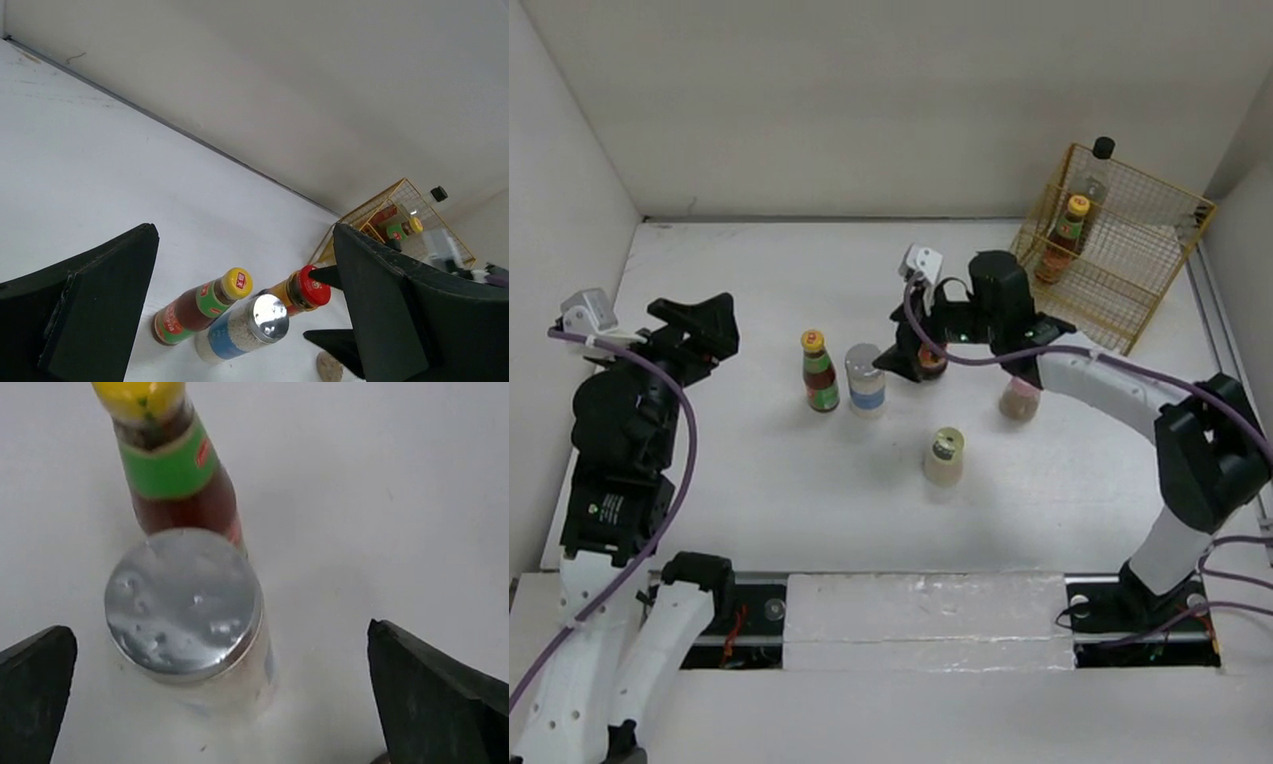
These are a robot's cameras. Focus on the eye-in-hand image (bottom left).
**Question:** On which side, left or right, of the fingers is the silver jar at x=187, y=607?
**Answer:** left

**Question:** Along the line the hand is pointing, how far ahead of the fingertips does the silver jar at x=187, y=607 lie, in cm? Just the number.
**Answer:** 3

